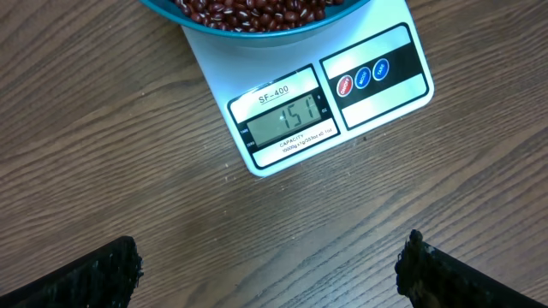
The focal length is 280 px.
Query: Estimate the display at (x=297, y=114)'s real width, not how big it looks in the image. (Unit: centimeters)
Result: Approximately 1.9 centimeters
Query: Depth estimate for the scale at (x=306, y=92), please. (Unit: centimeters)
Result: Approximately 20.3 centimeters
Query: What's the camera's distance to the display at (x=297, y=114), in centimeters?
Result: Approximately 20.5 centimeters
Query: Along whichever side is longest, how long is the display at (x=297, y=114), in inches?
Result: Approximately 2.0 inches
